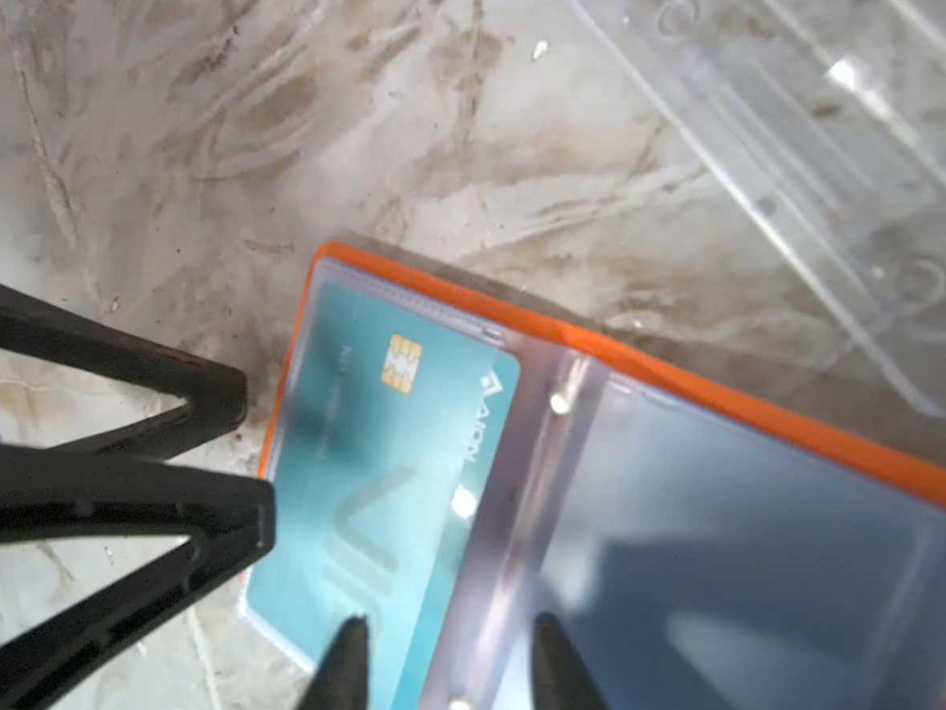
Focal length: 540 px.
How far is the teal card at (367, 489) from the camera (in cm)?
12.7
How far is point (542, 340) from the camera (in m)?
0.114
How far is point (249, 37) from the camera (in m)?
0.151
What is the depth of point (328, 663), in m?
0.080
